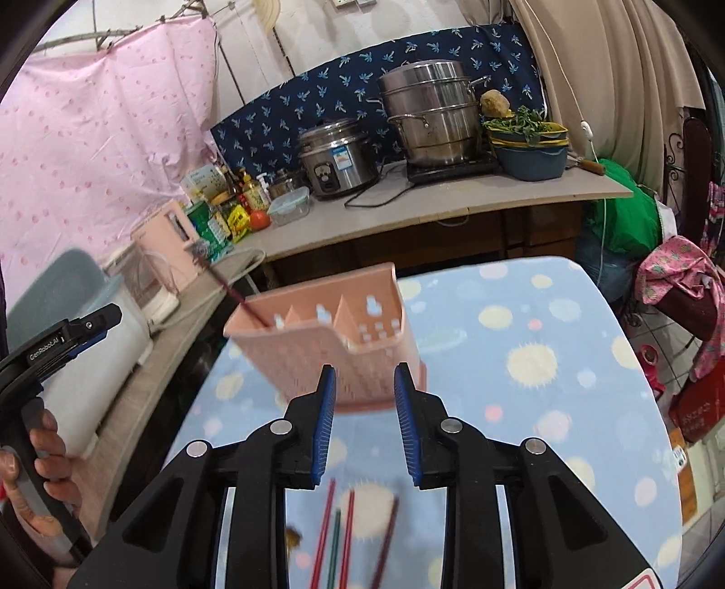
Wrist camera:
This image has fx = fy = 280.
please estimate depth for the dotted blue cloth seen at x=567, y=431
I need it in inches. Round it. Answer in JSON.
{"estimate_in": 8}
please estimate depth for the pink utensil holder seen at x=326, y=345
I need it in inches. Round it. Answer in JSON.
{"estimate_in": 10}
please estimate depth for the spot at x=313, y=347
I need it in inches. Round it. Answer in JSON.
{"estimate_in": 10}
